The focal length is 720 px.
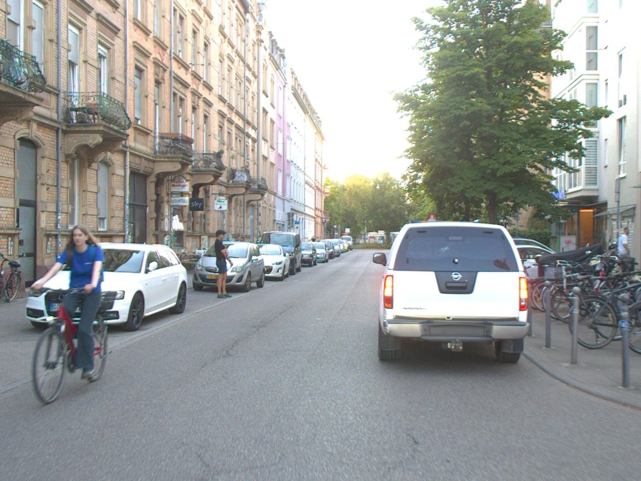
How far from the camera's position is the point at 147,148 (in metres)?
27.6

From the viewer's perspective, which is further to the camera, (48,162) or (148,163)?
(148,163)

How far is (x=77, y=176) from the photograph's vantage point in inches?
863

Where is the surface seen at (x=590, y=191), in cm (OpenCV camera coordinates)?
(1366, -236, 3570)

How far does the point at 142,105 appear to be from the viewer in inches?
1087

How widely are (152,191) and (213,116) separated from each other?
1108cm

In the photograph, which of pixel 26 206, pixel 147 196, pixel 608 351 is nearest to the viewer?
pixel 608 351

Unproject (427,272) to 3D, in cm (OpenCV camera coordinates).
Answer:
(126, 36, 841)

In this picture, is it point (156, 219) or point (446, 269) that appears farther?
point (156, 219)

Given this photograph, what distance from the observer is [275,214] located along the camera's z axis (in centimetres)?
6125

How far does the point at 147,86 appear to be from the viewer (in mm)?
27725

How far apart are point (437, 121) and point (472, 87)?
344 cm

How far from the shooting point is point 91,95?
73.5ft

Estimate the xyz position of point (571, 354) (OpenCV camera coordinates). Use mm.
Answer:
(3346, 1451, 9414)

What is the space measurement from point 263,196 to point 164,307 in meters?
34.9

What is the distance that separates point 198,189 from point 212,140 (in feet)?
13.1

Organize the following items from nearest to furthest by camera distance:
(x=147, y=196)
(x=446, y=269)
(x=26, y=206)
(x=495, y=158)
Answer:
1. (x=446, y=269)
2. (x=26, y=206)
3. (x=495, y=158)
4. (x=147, y=196)

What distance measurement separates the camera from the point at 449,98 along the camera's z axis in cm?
2573

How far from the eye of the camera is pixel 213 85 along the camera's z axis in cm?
3853

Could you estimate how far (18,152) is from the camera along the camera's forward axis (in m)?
18.1

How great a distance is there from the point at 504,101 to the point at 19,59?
16.1m

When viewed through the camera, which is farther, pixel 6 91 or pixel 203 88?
pixel 203 88

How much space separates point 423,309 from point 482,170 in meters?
19.1
